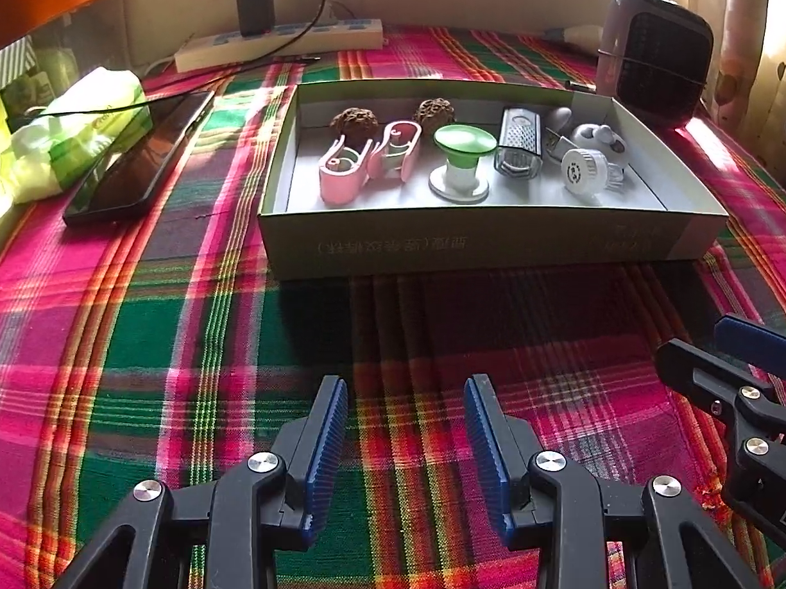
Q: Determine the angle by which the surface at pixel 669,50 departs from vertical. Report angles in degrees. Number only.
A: 5
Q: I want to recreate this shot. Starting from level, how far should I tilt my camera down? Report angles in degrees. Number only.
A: 51
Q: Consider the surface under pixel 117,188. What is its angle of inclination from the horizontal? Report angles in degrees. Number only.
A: 2
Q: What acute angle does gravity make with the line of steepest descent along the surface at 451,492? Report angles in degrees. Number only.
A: 90
